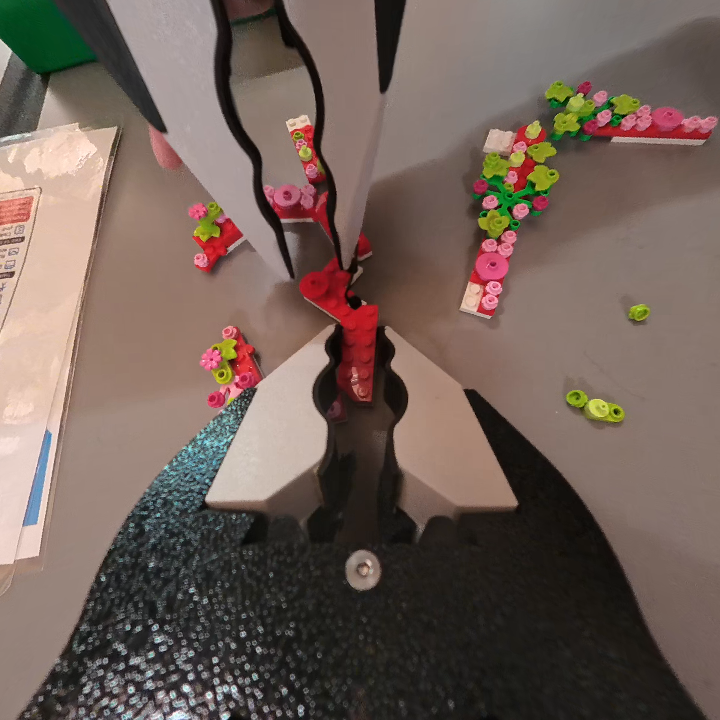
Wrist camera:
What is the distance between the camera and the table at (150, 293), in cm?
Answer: 17.9 centimetres
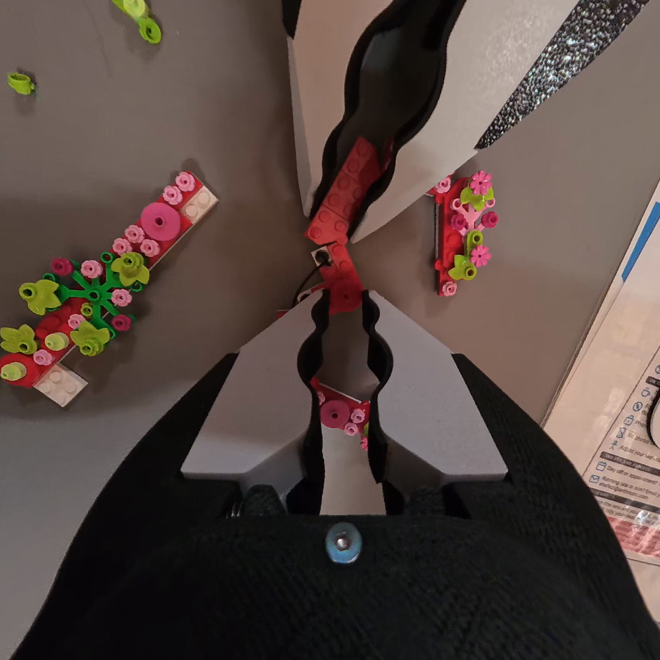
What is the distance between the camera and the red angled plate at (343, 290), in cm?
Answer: 15.2 centimetres
